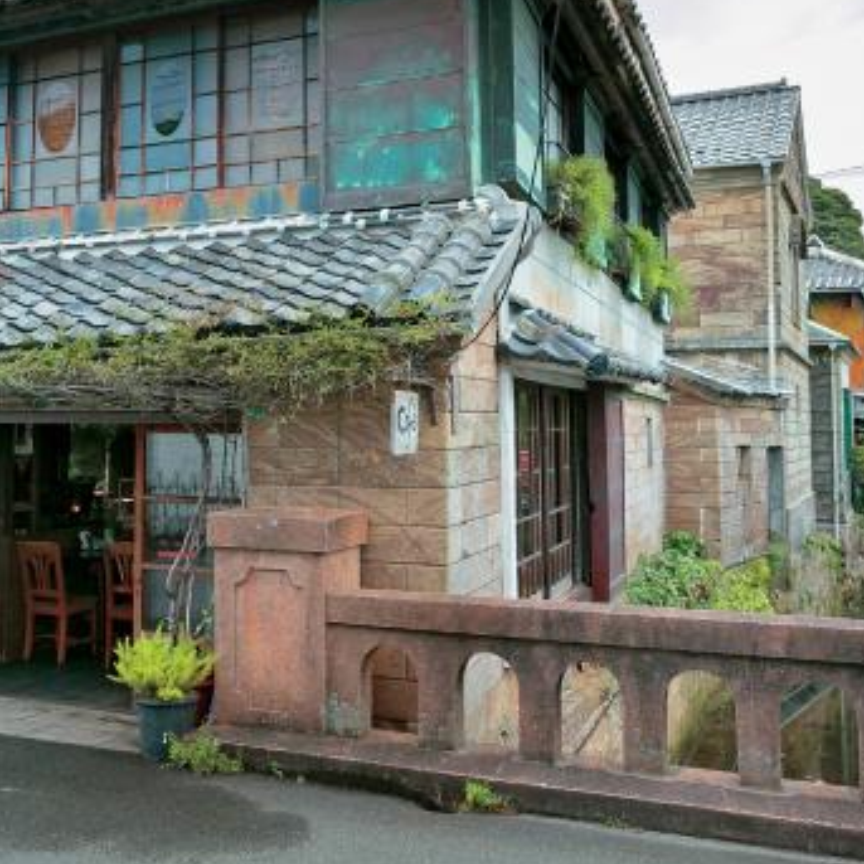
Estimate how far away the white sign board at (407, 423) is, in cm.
652.3
